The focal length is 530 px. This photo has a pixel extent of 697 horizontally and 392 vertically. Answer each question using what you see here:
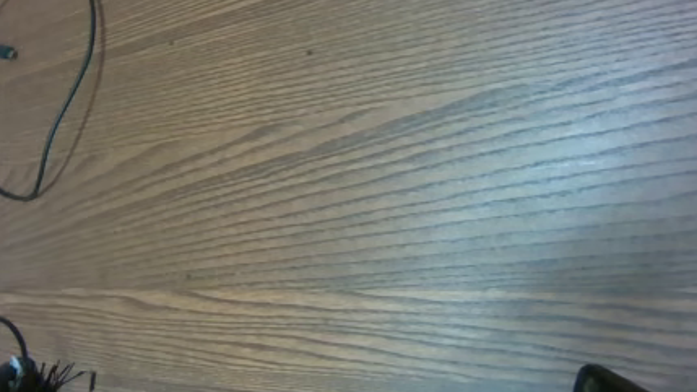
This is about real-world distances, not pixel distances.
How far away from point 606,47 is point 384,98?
13.1 cm

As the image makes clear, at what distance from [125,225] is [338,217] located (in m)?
0.199

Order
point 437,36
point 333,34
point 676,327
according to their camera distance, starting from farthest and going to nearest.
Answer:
point 333,34 → point 437,36 → point 676,327

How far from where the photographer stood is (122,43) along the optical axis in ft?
1.472

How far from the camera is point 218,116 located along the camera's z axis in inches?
15.92

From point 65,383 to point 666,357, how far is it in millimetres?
467

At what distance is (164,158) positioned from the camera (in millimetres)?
424

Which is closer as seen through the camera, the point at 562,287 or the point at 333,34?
the point at 562,287

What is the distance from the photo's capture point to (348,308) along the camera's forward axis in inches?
13.98

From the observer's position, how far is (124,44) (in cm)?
44.8

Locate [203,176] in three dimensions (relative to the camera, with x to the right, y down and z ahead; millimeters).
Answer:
(-114, -15, 407)

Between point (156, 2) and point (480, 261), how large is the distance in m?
0.334

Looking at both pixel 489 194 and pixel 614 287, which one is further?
pixel 489 194

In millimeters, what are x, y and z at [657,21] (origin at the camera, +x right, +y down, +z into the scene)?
(165, -93, 291)

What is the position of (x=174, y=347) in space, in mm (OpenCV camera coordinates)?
(-139, 121, 413)

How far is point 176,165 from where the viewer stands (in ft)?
1.374

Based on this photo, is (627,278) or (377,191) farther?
(377,191)

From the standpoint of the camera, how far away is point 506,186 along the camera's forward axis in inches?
12.53

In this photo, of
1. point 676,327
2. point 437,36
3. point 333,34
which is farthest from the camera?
point 333,34

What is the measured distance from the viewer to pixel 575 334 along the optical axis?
300 mm

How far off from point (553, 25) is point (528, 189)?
0.096m

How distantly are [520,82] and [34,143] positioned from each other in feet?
1.446

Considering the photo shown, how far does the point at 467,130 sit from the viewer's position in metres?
0.329
